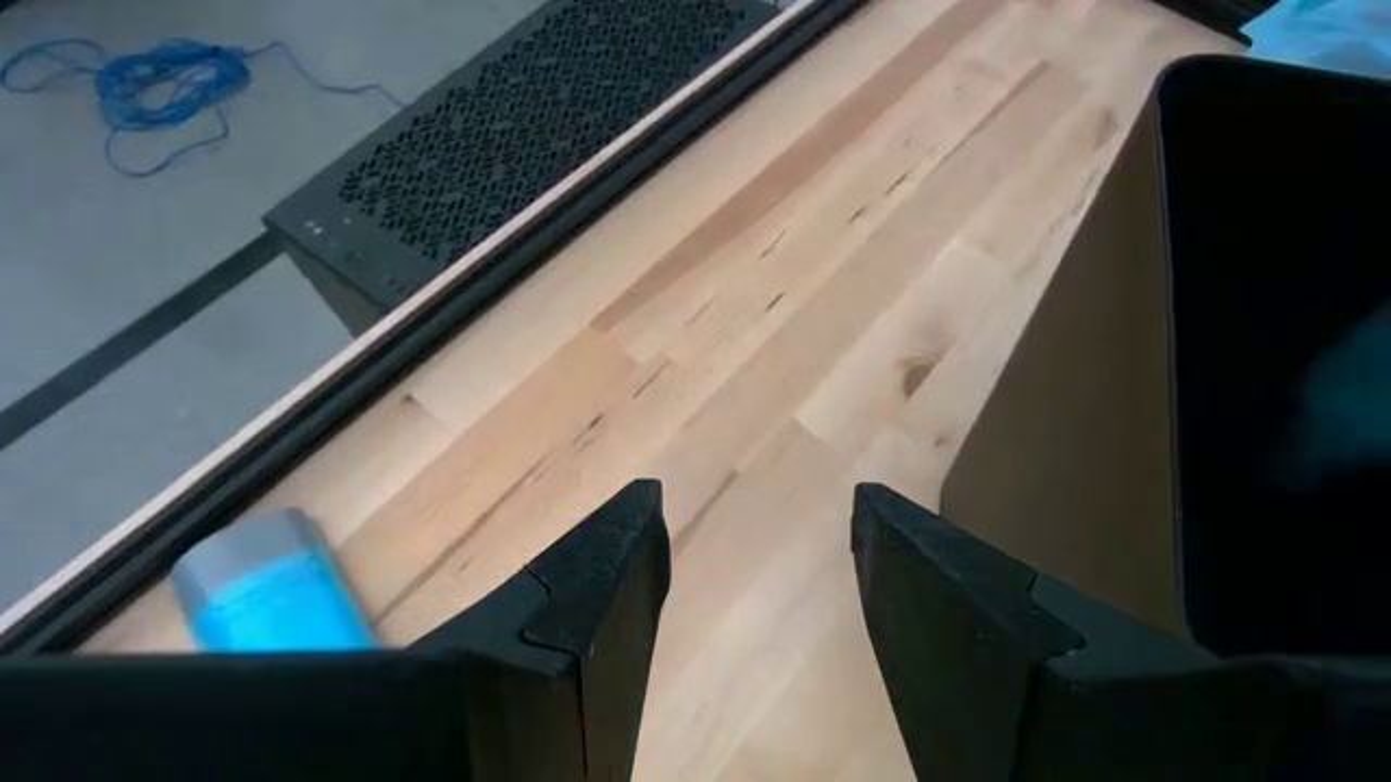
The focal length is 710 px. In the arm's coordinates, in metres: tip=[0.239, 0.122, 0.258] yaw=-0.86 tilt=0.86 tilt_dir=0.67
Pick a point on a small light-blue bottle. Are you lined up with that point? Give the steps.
Small light-blue bottle: pixel (272, 591)
Going straight down, the gripper lands at: (696, 704)
Error right in the picture: about -0.203 m
Error up in the picture: about 0.044 m
Picture right, in the arm's axes = (cos(yaw), sin(yaw)) = (cos(-0.86), sin(-0.86)) = (0.652, -0.758)
Picture up, in the arm's axes = (-sin(yaw), cos(yaw)) = (0.758, 0.652)
Move = error right * picture right + error up * picture up = -0.203 * (0.652, -0.758) + 0.044 * (0.758, 0.652) = (-0.099, 0.183) m
Goal = tip + move = (0.239, 0.122) + (-0.099, 0.183) = (0.140, 0.305) m
Length of the move = sqrt((-0.099)^2 + 0.183^2) = 0.208 m
Lined up (within 0.02 m)? 0.208 >= 0.02, so no
